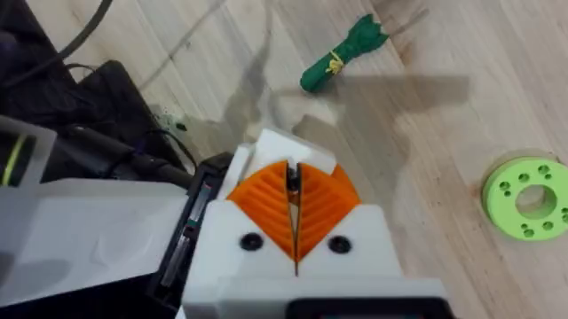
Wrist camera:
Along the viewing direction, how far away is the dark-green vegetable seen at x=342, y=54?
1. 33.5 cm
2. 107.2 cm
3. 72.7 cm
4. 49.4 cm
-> 1
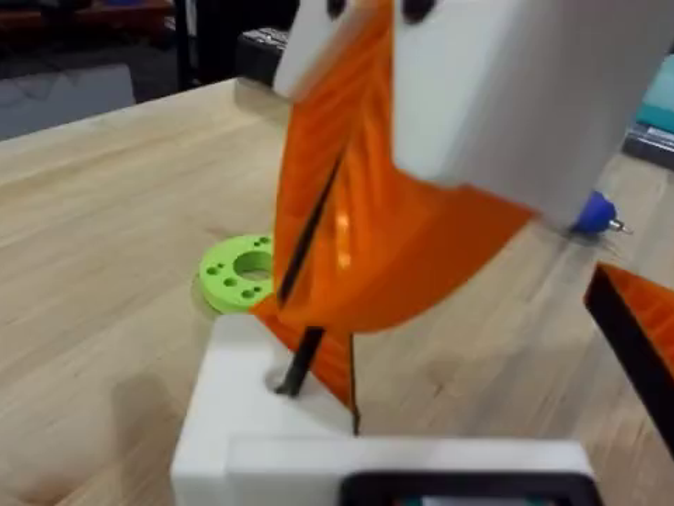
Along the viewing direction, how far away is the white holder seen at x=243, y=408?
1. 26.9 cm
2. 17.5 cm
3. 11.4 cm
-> 3
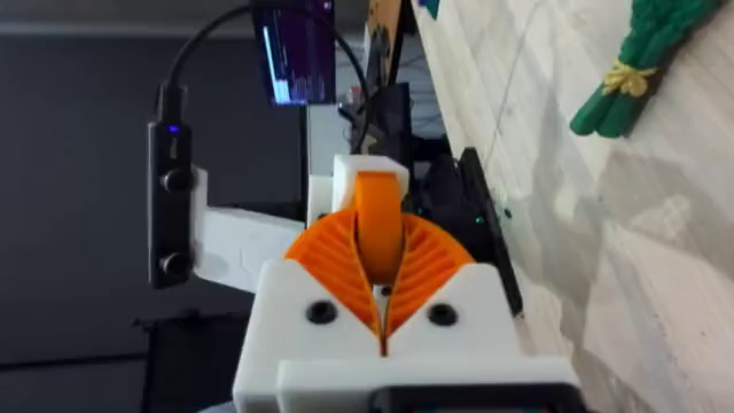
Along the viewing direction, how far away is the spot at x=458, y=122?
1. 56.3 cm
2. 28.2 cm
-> 1
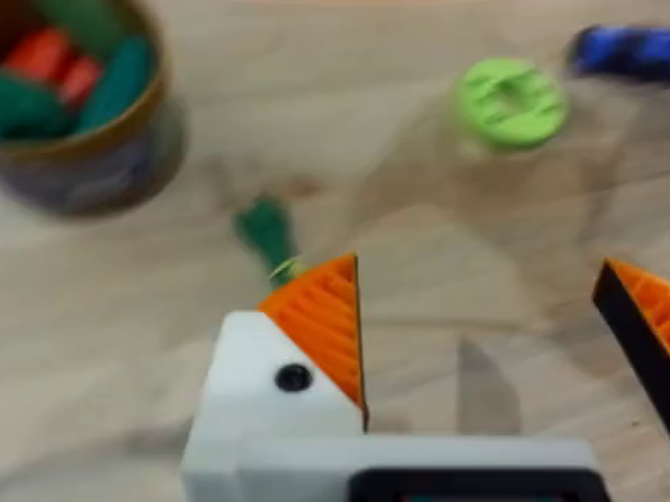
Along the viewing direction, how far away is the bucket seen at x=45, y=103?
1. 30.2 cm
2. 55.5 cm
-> 1
